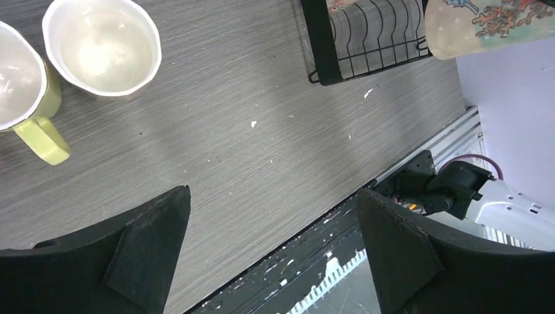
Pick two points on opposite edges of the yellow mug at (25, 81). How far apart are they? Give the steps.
Real size ≈ 8.8 cm
Edge pixels: (18, 31), (37, 154)
Size in the image = √((37 - 18)² + (154 - 31)²) = 124 px
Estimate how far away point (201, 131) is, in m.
0.375
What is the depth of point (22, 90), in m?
0.278
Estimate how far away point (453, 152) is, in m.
0.651
